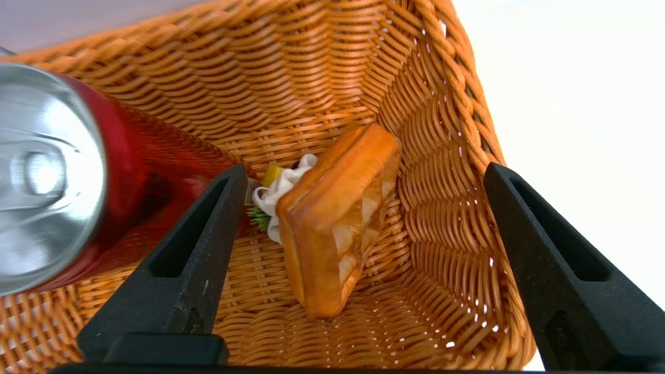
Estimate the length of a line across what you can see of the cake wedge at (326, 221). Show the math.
Physical size ~ 10.6 cm
Edges: (293, 294), (371, 124)
Size in pixels = sqrt((371 - 293)**2 + (294 - 124)**2) = 187 px
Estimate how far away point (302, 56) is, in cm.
17.7
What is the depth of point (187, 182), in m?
0.132
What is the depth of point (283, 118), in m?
0.222
